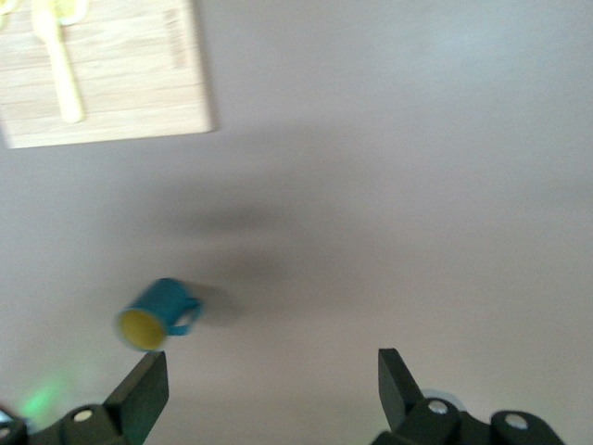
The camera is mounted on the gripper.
Question: Which side edge of the image is the cup located at x=149, y=320 not close to, right or left?
Answer: right

Question: Sliding the cup located at x=149, y=320 straight sideways out of the frame, which way is the longer trip, left or right?
Answer: right

Question: If the image were flipped top to bottom before planning, on which side, right or left, would the handle located at x=69, y=97 appear?
Answer: left

Question: Measuring in pixels up from the bottom edge of the photo, is the handle located at x=69, y=97 at a greater height than the cup located at x=149, y=320?
Answer: yes

